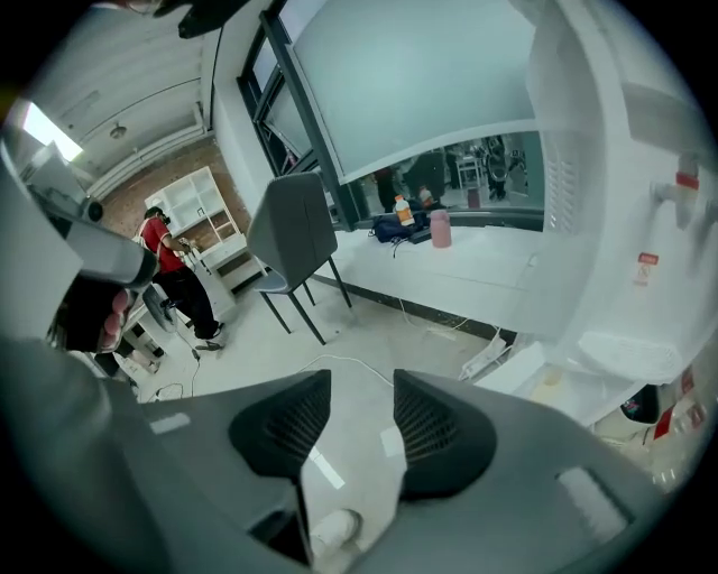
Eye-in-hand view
Camera distance of the point at column 267, row 338? [millimetres]
=> The point at column 267, row 338 sits about 1193 mm away.
Camera distance of the point at column 438, row 204? [millimetres]
=> The point at column 438, row 204 sits about 875 mm away.
Camera distance of the point at column 222, row 184? [millimetres]
=> The point at column 222, row 184 sits about 1997 mm away.
